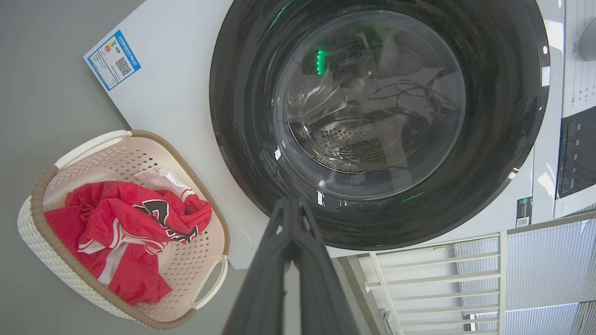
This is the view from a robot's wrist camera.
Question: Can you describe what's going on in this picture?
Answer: A gripper's fingers reach in from the bottom edge, in front of a white front-loading washing machine with a large dark round door. To the left, a basket with handles holds some clothing. A white rack stands near the lower right, beside a ribbed, translucent-looking surface.

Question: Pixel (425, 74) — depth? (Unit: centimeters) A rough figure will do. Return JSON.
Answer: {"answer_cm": 30}

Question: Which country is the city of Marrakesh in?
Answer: Morocco

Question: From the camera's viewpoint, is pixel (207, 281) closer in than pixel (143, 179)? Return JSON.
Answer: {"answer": false}

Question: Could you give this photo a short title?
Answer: Laundry basket beside a washing machine

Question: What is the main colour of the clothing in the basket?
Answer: Red

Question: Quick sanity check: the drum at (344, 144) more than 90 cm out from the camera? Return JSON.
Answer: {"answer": false}

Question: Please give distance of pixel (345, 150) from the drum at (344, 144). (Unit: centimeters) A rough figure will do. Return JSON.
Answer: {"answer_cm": 1}

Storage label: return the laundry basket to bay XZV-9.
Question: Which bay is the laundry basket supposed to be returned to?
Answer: XZV-9

